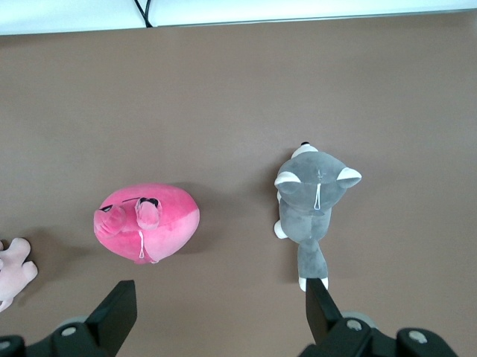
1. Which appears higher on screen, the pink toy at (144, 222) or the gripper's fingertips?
The pink toy at (144, 222).
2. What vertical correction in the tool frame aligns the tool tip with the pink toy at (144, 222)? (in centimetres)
Down 3.5 cm.
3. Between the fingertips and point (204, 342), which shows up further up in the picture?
The fingertips.
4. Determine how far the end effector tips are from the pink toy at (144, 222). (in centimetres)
~29.3 cm.
